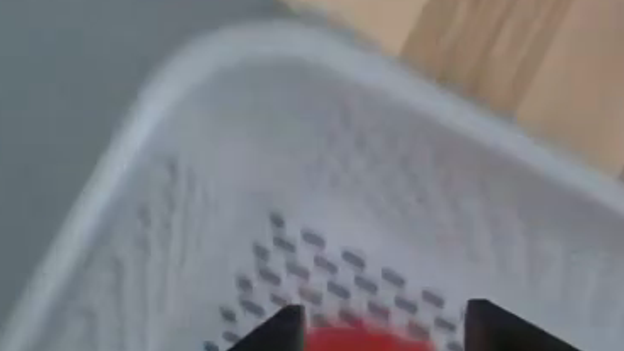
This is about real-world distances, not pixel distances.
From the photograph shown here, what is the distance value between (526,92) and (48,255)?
0.170 meters

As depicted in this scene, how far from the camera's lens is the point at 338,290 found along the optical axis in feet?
0.570

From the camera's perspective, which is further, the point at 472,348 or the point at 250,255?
the point at 250,255

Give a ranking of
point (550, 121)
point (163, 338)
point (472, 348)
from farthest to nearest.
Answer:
point (550, 121), point (163, 338), point (472, 348)

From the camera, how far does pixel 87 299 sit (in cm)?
16.5

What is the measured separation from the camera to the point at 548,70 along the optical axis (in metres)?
0.202

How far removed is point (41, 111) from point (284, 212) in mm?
81

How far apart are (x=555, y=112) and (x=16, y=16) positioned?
184mm

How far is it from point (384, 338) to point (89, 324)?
0.297 ft

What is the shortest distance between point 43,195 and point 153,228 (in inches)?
1.35

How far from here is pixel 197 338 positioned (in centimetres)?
16.6

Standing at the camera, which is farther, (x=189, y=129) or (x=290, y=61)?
(x=189, y=129)

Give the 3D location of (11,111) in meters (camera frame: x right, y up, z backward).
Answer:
(-0.092, 0.019, -0.174)

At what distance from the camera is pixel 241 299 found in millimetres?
169

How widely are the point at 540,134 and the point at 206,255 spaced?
0.125 meters

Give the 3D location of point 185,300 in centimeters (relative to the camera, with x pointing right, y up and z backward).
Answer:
(-3.9, -3.9, -16.8)

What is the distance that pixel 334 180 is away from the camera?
0.550ft

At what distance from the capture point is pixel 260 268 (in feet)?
0.561

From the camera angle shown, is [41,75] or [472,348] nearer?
[472,348]

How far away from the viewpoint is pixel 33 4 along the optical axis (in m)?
0.181

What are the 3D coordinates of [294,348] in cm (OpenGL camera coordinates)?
(-0.3, -2.7, -8.5)

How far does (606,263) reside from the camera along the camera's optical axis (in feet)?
0.612

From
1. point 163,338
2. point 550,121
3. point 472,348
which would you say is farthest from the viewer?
point 550,121
